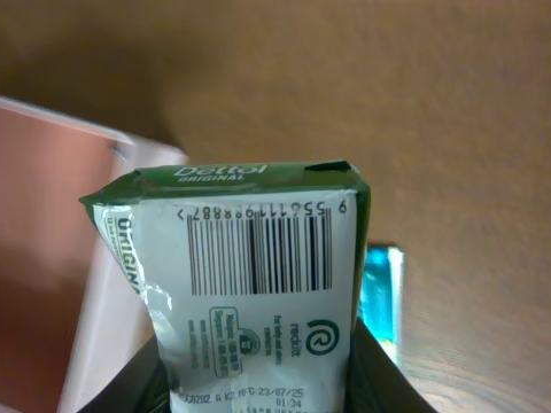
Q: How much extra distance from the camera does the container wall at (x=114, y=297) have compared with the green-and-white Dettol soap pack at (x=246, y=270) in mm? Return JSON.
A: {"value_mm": 159}
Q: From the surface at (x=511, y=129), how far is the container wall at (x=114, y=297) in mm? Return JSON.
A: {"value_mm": 285}
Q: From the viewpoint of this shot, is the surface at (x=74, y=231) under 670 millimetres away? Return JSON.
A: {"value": true}
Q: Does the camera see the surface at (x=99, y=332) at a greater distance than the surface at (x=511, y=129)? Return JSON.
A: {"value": false}
